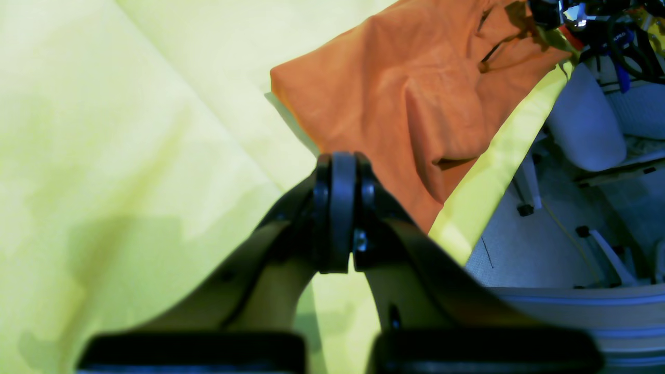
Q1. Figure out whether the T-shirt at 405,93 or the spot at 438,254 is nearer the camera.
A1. the spot at 438,254

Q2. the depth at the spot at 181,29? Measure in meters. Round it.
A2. 0.18 m

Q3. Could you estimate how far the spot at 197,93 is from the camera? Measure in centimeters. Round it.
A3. 18 cm

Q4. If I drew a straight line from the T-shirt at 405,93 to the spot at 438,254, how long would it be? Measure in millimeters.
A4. 212 mm

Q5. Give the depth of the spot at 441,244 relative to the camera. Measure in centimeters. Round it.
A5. 22 cm

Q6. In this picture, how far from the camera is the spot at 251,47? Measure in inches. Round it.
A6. 8 in

